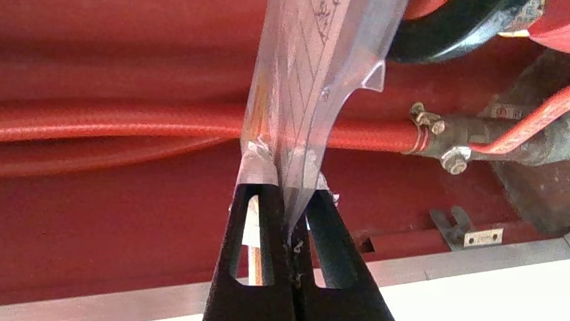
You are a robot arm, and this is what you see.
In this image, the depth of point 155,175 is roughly 32 centimeters.
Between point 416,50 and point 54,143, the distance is 26 centimeters.
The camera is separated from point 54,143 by 30 centimeters.
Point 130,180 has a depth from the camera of 31 centimeters.
